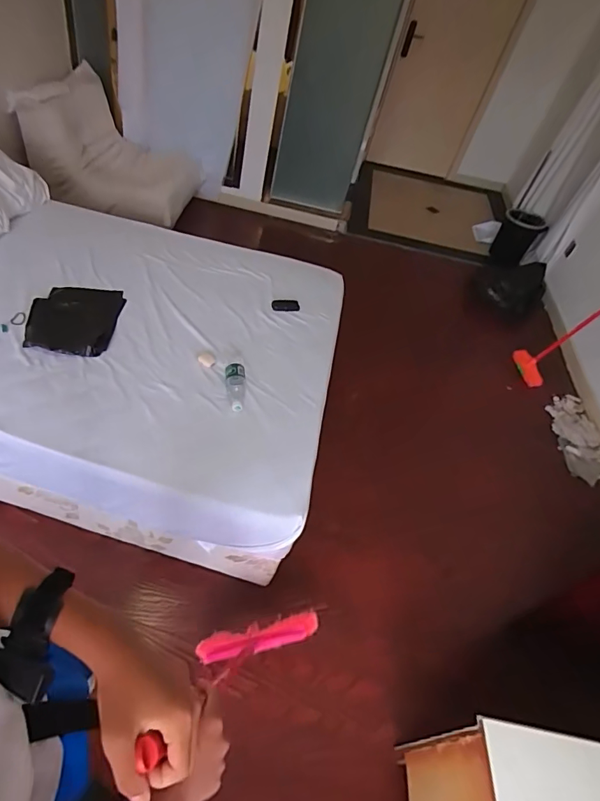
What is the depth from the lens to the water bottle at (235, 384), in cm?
142.1
